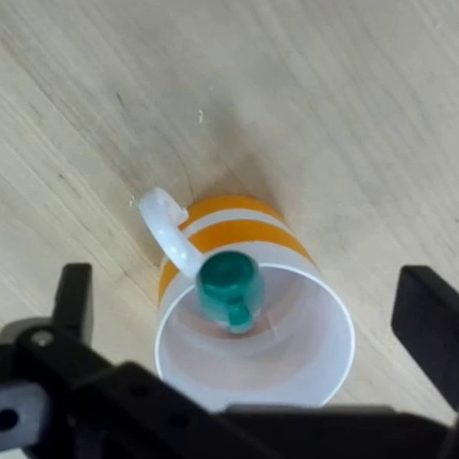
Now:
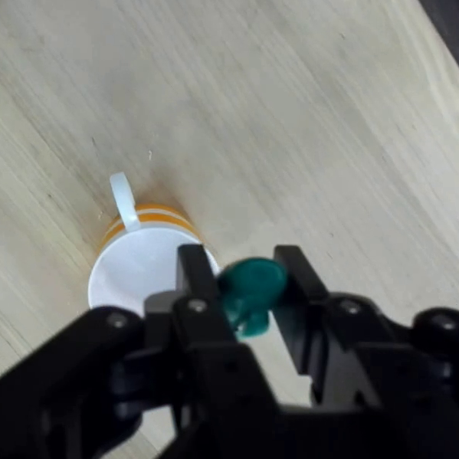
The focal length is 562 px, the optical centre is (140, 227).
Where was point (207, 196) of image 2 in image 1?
[280, 171]
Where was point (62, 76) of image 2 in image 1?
[70, 2]
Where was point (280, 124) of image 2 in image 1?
[393, 64]
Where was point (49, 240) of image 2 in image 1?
[62, 234]
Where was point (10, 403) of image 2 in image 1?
on the gripper
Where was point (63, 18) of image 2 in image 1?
out of view
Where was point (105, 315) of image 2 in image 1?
on the gripper
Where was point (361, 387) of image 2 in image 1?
on the gripper
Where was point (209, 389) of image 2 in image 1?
on the gripper
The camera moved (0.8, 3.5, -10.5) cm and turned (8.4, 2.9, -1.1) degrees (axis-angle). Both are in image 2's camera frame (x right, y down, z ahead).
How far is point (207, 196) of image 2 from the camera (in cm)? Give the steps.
Match in image 1: (280, 171)
Lens distortion: small
With the camera's turn undone = (280, 171) rotated by (-8.4, -2.9, 1.1) degrees = (250, 256)
Parallax in y = 256 - 196 = 60 px
Pixels from centre = 256 - 227 = 29 px
Depth = (focal length × move down - pixels from centre × move ahead) / parallax = (562 × 3.5 - 29 × (-10.5)) / 60 = (1967 - (-304.5)) / 60 = 2271.5 / 60 = 37.9 cm
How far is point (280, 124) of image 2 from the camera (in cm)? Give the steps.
Match in image 1: (393, 64)
Lens distortion: small
With the camera's turn undone = (393, 64) rotated by (-8.4, -2.9, 1.1) degrees = (355, 157)
Parallax in x = 355 - 280 = 75 px
Pixels from centre = 355 - 140 = 215 px
Depth = (focal length × move right - pixels from centre × move ahead) / parallax = (562 × 0.8 - 215 × (-10.5)) / 75 = (449.6 - (-2257.5)) / 75 = 2707.1 / 75 = 36.1 cm
